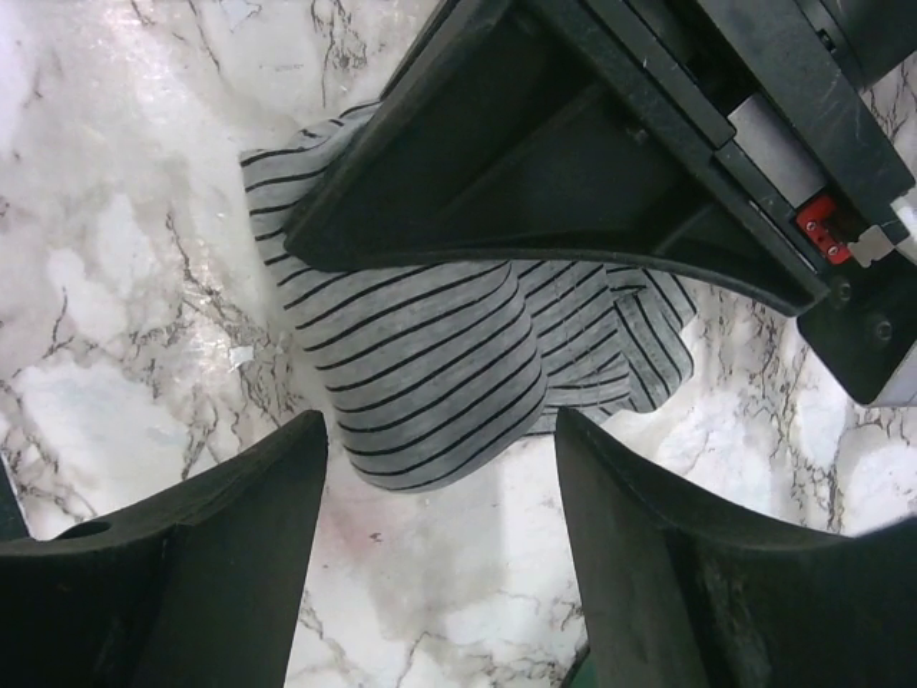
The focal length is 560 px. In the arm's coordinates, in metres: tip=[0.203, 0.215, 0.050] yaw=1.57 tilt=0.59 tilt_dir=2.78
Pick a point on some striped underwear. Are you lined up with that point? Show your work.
Striped underwear: at (447, 361)
Going straight down, the gripper lands at: (439, 421)
Offset right in the image ≈ 0.002 m
Offset up in the image ≈ 0.016 m
Image right, in the arm's axes = (cos(yaw), sin(yaw)) = (cos(1.57), sin(1.57)) = (0.001, 1.000)
Image up, in the arm's axes = (-sin(yaw), cos(yaw)) = (-1.000, 0.001)
Move = offset right × image right + offset up × image up = 0.002 × (0.001, 1.000) + 0.016 × (-1.000, 0.001) = (-0.016, 0.002) m
New position = tip + move = (0.203, 0.215) + (-0.016, 0.002) = (0.187, 0.217) m
Distance to move = √((-0.016)² + 0.002²) = 0.016 m
Lined up (within 0.02 m)? 0.016 < 0.02, so yes
